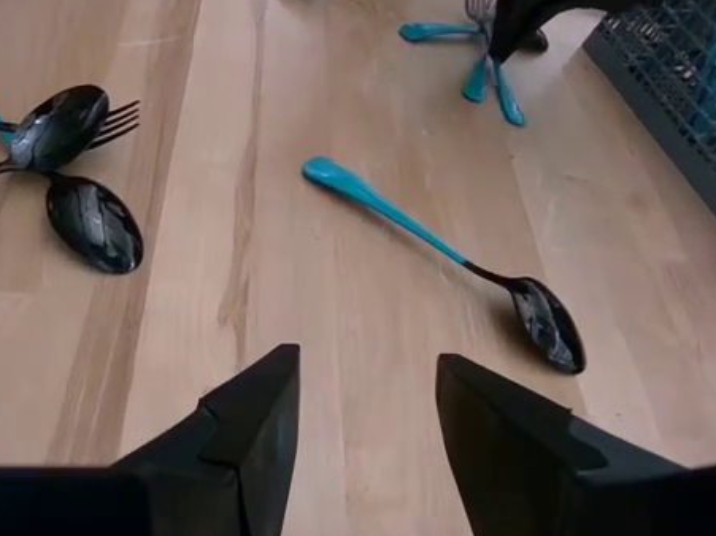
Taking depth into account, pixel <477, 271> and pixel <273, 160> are 135 mm apart.
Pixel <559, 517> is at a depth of 62 mm.
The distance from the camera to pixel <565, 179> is 396 mm.
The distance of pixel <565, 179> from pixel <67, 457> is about 365 mm.
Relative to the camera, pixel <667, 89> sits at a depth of 467 mm.
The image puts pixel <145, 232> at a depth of 248 mm.
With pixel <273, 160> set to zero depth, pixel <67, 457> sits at -118 mm.
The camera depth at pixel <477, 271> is 299 mm.
